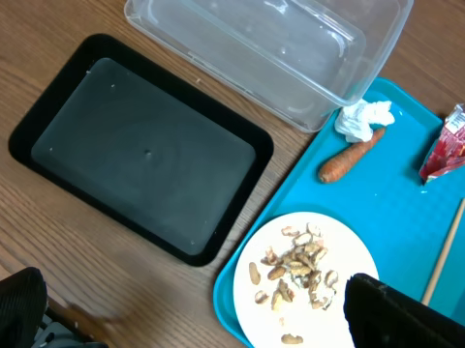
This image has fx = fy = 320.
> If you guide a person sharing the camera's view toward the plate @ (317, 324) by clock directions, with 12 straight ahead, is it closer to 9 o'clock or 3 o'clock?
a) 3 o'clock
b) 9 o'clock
a) 3 o'clock
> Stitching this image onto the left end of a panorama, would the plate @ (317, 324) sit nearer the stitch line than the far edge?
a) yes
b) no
a) yes
